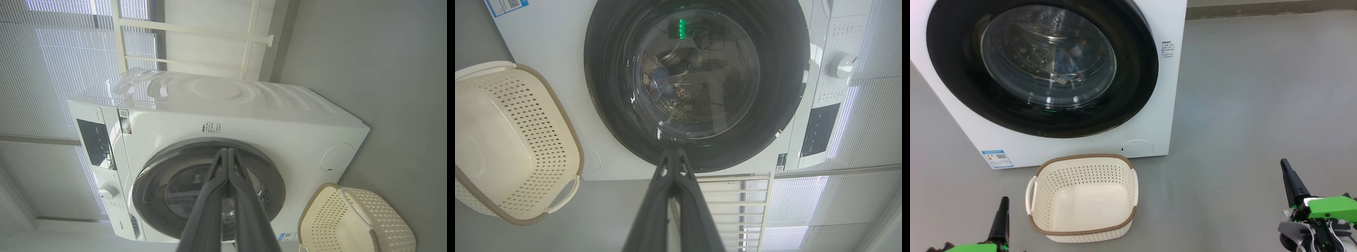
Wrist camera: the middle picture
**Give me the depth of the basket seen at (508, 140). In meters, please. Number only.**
0.39

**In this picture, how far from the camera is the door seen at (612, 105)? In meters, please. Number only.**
0.40

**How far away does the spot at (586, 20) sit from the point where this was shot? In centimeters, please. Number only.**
35

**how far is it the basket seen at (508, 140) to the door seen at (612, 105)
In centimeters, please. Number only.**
27

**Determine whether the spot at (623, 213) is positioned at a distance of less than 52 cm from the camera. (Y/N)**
N

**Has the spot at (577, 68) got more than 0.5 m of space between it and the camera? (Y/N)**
N

